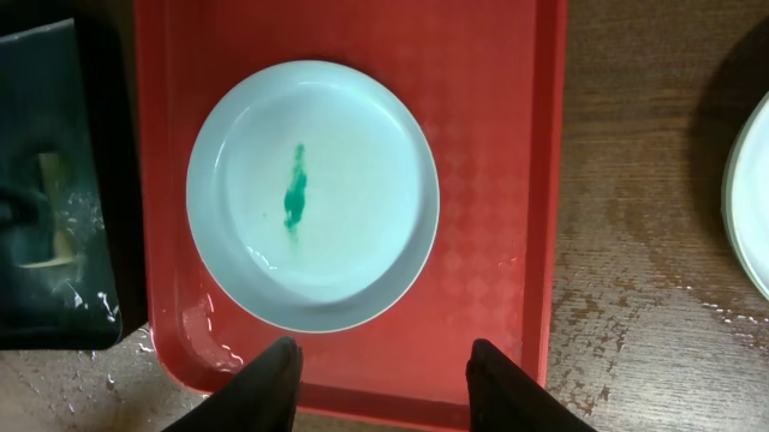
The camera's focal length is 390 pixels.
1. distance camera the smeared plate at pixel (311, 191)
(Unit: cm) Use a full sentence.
The smeared plate at pixel (311, 191) sits 29 cm from the camera.
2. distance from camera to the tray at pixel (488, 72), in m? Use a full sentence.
The range from the camera to the tray at pixel (488, 72) is 0.25 m.
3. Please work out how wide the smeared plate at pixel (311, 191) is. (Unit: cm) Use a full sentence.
The real width of the smeared plate at pixel (311, 191) is roughly 19 cm.
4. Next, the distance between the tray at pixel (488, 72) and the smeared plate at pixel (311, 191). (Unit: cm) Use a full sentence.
The actual distance between the tray at pixel (488, 72) and the smeared plate at pixel (311, 191) is close to 15 cm.
